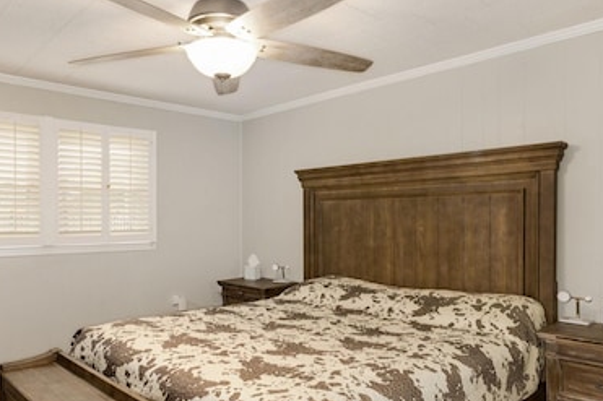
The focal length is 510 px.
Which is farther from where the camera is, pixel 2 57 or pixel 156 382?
pixel 2 57

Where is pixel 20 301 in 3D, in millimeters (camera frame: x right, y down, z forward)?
(-2251, 807, 3869)

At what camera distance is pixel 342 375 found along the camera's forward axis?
2.06m

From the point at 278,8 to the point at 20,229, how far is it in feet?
9.89

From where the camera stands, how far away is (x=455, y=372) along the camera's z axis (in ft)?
7.62

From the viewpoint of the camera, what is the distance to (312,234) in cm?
455

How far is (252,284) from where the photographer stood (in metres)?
4.59

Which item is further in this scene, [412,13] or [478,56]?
[478,56]

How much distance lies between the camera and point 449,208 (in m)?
3.66

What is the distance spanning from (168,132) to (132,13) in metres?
2.19

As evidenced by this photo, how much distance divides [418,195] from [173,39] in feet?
6.72

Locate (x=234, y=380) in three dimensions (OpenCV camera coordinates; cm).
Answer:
(-27, 74, 202)

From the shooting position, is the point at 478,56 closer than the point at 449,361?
No

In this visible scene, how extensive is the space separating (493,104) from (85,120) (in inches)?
128

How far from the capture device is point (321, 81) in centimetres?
427

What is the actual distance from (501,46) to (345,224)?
1739 millimetres

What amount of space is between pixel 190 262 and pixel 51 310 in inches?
54.9

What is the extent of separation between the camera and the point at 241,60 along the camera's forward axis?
226 centimetres

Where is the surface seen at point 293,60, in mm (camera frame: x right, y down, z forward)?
(-46, -682, 2524)

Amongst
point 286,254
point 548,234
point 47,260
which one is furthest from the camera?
point 286,254

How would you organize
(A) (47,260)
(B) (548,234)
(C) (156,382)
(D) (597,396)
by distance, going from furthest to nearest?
(A) (47,260) → (B) (548,234) → (D) (597,396) → (C) (156,382)

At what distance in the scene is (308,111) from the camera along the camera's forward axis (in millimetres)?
4818

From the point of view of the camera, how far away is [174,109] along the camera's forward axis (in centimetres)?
491
